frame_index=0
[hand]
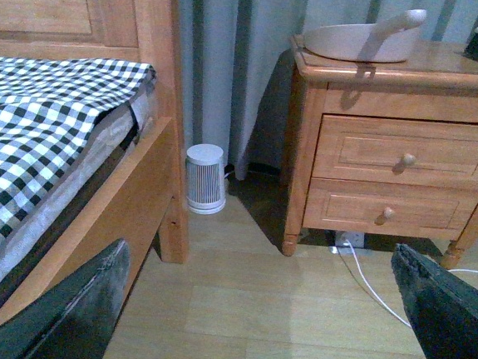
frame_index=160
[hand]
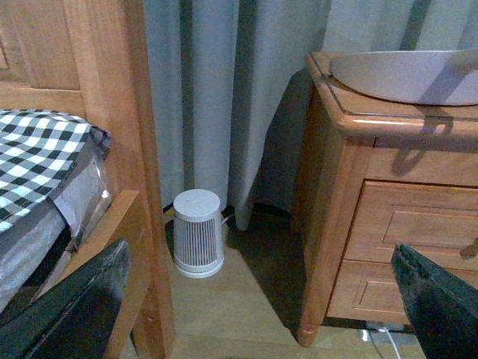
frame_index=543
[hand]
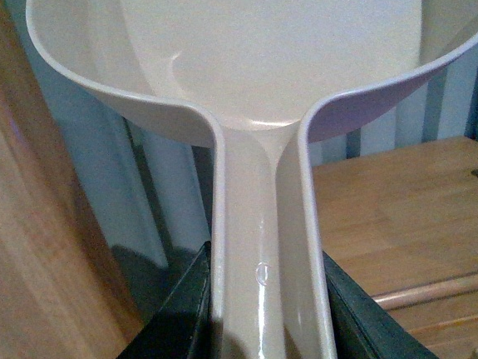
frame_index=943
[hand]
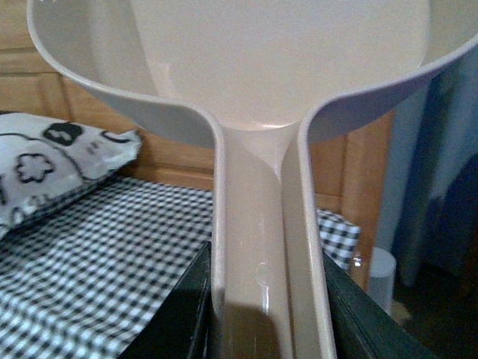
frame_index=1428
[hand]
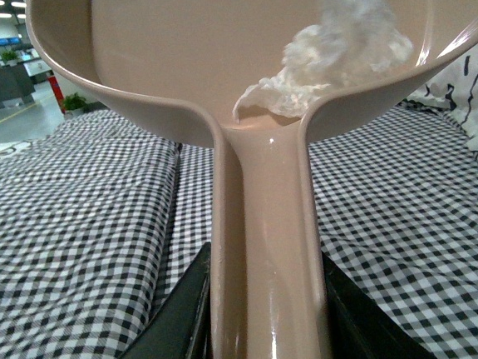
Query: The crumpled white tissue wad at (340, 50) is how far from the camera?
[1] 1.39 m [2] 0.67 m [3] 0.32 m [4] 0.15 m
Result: 4
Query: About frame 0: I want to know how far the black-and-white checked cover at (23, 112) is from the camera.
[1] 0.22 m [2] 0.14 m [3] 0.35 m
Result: 3
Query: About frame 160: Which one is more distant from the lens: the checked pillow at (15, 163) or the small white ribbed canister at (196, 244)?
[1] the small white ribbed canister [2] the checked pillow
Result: 1
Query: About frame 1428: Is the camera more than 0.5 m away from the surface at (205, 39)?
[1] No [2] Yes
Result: 1
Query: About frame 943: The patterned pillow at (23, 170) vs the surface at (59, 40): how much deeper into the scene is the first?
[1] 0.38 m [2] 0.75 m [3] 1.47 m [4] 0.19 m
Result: 1
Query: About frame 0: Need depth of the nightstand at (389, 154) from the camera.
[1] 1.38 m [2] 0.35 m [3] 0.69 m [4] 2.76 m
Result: 3
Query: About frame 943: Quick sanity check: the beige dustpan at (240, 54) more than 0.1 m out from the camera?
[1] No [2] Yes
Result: 2
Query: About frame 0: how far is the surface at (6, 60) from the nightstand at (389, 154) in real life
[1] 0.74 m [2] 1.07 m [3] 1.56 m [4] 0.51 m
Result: 1
